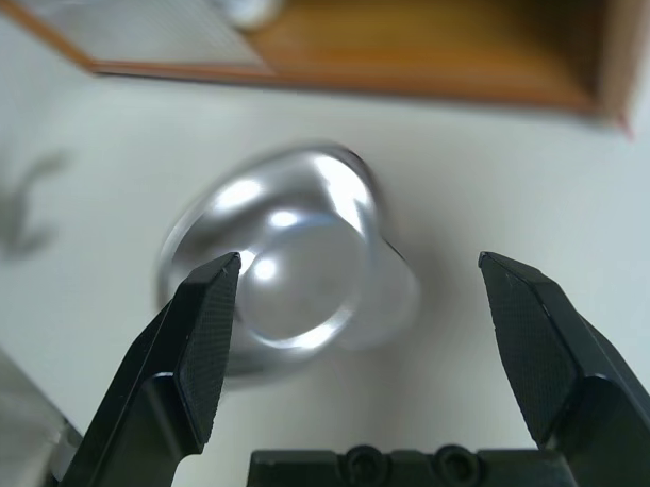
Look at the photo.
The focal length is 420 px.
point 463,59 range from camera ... 22.2 centimetres
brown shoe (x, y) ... Not found
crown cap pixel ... Not in the image
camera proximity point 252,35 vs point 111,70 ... Point 252,35
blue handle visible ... 0
